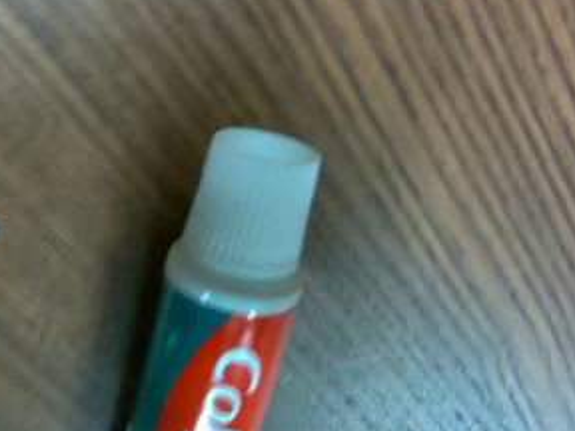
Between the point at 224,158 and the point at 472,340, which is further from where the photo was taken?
the point at 472,340

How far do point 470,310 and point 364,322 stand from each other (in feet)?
0.07

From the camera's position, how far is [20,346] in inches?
4.37

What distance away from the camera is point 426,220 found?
122mm

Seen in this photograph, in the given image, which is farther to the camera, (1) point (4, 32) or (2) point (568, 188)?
(2) point (568, 188)

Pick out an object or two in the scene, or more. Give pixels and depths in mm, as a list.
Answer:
- toothpaste tube (212,412): 100 mm

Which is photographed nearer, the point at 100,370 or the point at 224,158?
the point at 224,158

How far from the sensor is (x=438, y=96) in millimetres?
114

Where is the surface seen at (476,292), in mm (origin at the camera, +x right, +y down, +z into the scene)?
(35, 15, 130)

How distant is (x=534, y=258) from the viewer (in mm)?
130

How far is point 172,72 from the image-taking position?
0.334ft

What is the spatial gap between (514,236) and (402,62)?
0.04 metres

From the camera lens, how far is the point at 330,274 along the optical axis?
0.398 feet

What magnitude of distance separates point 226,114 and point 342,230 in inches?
1.17

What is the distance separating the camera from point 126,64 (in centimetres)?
10.0

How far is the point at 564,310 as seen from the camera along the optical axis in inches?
5.37

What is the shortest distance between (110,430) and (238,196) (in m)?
0.06

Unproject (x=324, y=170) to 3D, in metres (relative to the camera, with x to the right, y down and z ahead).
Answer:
(0.006, -0.007, 0.114)
